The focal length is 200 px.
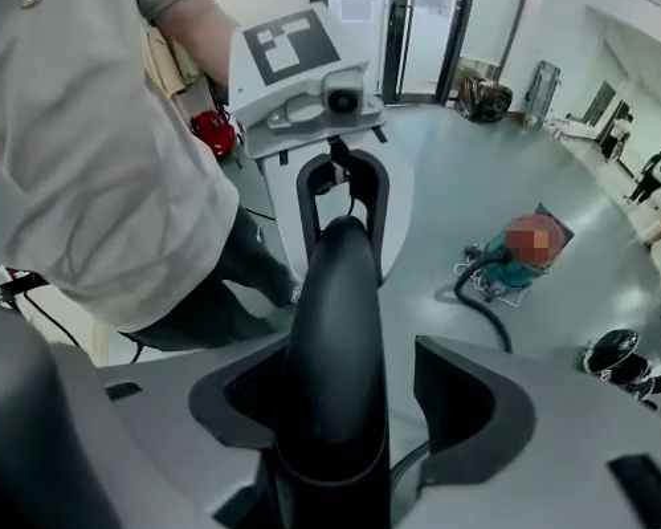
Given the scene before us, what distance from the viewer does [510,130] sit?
5.742ft

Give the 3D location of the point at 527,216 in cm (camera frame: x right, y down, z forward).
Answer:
(96.3, -21.1, 68.6)

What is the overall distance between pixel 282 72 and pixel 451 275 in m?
1.224

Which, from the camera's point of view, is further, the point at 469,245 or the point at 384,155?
the point at 469,245

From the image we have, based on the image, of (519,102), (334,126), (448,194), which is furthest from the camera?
(519,102)

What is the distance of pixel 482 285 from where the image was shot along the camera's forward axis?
0.972 metres

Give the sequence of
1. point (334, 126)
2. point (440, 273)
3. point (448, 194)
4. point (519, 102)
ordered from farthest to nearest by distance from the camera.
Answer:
point (519, 102) → point (448, 194) → point (440, 273) → point (334, 126)

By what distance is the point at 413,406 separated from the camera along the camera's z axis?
2.641ft

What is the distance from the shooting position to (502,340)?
0.849 m

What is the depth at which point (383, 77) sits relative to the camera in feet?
5.458

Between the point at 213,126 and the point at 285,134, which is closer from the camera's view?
the point at 285,134

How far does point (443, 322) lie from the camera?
946 mm

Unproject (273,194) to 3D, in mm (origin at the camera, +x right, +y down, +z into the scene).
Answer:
(-39, -46, 129)

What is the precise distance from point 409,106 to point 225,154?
2.321 meters

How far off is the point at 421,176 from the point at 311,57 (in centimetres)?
162.8

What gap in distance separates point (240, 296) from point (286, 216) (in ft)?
3.818

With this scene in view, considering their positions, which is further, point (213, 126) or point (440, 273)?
point (213, 126)

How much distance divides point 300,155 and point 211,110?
194.7 cm

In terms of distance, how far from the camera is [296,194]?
0.419 feet

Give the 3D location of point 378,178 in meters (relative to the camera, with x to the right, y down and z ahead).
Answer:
(0.031, -0.058, 0.123)

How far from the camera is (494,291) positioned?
87.8cm

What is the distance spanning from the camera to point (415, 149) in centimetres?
158.5

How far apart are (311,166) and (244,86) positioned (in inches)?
2.69
